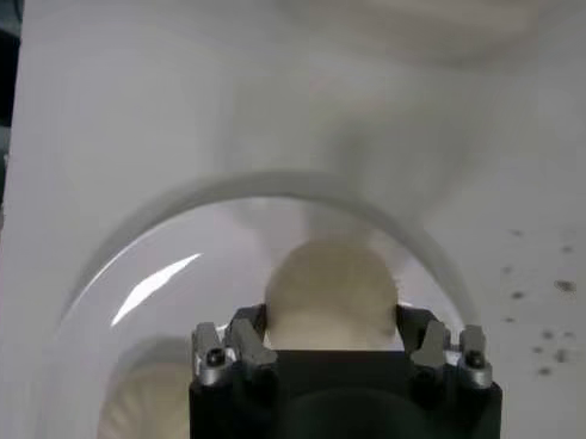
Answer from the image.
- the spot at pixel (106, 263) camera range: 326 mm.
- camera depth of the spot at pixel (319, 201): 328 mm.
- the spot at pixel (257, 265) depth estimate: 321 mm.
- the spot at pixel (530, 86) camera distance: 338 mm.
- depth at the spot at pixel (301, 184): 330 mm.
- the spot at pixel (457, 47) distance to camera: 338 mm.
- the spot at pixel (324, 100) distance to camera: 334 mm.
